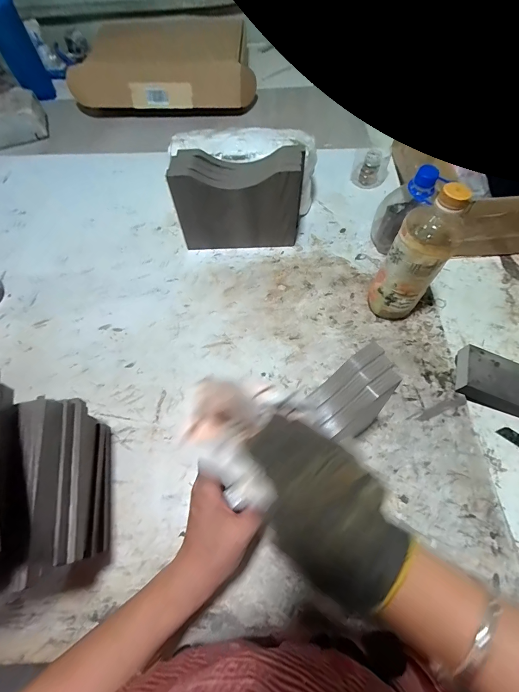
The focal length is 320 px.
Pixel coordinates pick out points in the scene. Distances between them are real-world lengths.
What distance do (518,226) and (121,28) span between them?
874 mm

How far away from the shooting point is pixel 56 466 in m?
0.29

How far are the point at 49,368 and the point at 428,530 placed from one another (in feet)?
1.84

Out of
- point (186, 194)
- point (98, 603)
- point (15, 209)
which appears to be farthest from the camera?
point (15, 209)

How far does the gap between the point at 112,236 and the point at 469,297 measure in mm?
648

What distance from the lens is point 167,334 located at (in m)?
0.50

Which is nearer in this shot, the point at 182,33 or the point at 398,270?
the point at 398,270

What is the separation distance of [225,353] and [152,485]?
20.1 centimetres

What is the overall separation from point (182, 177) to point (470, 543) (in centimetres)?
59.0

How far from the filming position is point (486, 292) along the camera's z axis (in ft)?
1.81

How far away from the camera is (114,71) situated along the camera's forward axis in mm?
721

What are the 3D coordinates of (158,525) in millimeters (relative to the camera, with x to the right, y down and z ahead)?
(-120, 213, 382)

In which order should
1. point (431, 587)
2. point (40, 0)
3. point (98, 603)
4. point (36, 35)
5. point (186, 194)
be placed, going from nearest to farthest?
1. point (431, 587)
2. point (98, 603)
3. point (186, 194)
4. point (40, 0)
5. point (36, 35)

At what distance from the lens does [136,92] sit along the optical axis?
0.74 meters

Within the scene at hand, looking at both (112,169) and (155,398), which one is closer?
(155,398)

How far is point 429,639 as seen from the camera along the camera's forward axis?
19.0cm

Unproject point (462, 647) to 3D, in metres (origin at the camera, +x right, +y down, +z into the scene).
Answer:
(0.114, 0.169, 0.180)

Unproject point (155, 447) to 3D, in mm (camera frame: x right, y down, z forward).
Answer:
(-136, 133, 421)

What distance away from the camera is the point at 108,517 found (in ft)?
1.25

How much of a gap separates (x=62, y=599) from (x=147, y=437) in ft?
0.61

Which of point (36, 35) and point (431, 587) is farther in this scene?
point (36, 35)

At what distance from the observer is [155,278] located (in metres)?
0.56

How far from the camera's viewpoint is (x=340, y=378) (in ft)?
1.04
